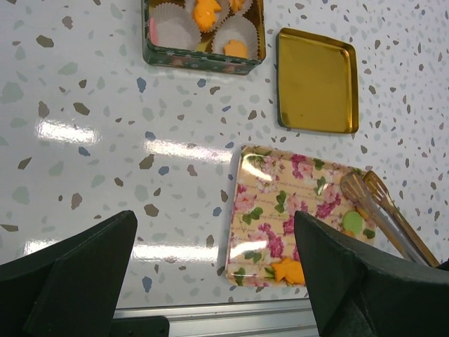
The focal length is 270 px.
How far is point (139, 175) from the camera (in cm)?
37.4
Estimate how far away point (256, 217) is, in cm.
43.4
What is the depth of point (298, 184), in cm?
46.7
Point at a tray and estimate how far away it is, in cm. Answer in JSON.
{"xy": [317, 64], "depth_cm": 50.3}
